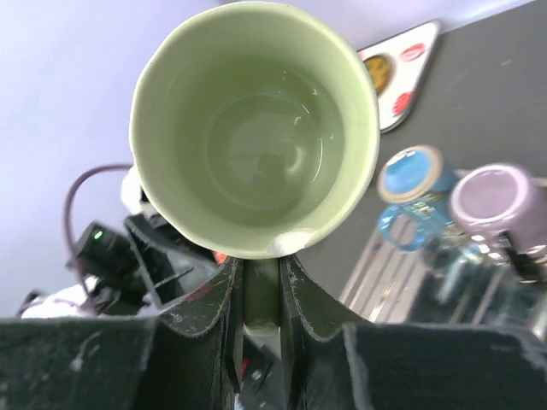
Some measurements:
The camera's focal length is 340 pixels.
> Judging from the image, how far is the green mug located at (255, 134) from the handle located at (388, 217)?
The straight-line distance between the green mug located at (255, 134) and the handle located at (388, 217) is 319 millimetres.
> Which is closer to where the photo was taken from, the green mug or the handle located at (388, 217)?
Looking at the green mug and the handle located at (388, 217), what sits nearer the lens is the green mug.
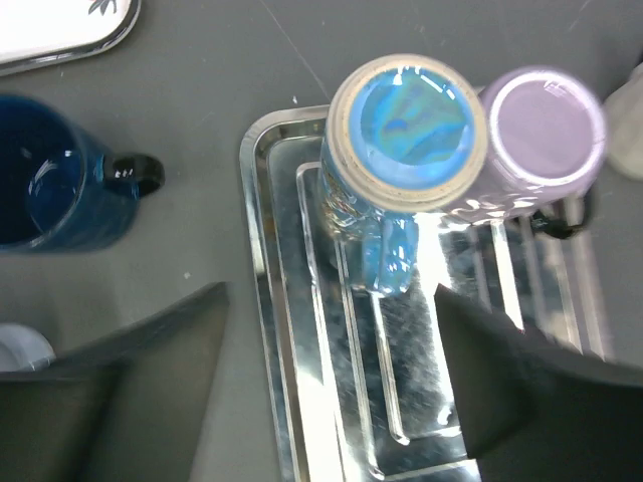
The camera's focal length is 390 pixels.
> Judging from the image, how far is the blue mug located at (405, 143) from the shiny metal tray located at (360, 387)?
The straight-line distance between the blue mug located at (405, 143) and the shiny metal tray located at (360, 387) is 188 millimetres.
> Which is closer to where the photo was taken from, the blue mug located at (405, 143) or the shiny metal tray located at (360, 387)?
Looking at the blue mug located at (405, 143) and the shiny metal tray located at (360, 387), what sits nearer the lens is the blue mug.
